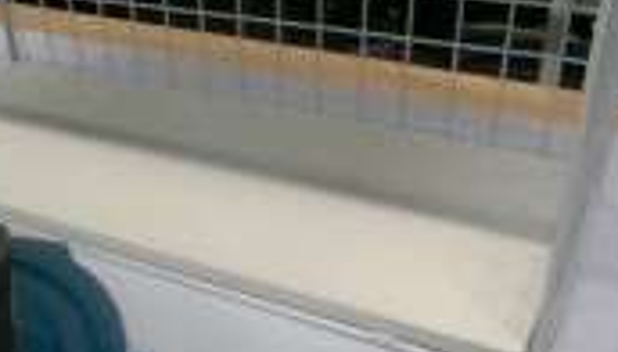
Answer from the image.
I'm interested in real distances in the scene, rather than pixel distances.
The estimated distance from point (454, 80) to point (26, 264) is 329 millimeters.
From the viewpoint of this photo, point (228, 102) is 490 millimeters away.
Going straight from point (379, 246) to point (468, 127) covers 134 millimeters.
The picture puts point (454, 80) at a depth of 511 millimeters.
The range from the camera to point (468, 127) is 461 millimeters.
The camera is separated from point (26, 264) by 254 millimeters.
From where the picture was taken, point (156, 310) is about 339 millimeters away.
From the lens, point (335, 303) is about 322 millimeters away.
